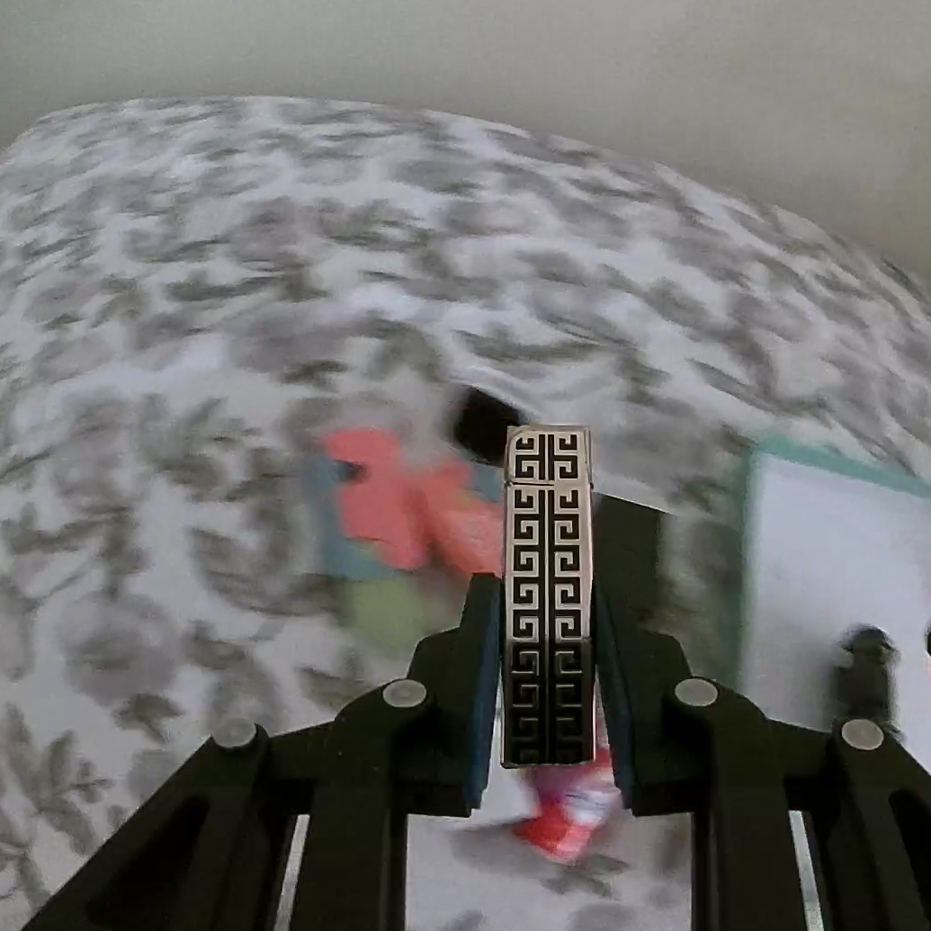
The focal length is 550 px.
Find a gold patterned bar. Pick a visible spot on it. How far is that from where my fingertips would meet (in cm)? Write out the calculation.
Where the fingertips would meet: pixel (539, 592), depth ≈ 13.1 cm
Gold patterned bar: pixel (545, 461), depth ≈ 12.8 cm
Ahead = object depth - fingertip depth = 12.8 - 13.1 = -0.3 cm
Right of the fingertips ≈ 0.1 cm
Down from the fingertips ≈ -3.2 cm
Total distance = √(ahead² + right² + down²) = √((-0.3)² + 0.1² + (-3.2)²) = 3.2 cm
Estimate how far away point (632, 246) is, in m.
0.372
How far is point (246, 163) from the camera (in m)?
0.364
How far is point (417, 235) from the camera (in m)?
0.344
